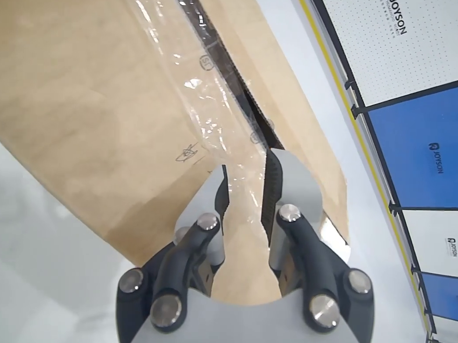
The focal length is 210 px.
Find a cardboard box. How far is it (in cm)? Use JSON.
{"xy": [108, 93], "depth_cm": 11.7}
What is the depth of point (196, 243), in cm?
7.7
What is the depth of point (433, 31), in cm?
160.3
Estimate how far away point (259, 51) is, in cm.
18.9
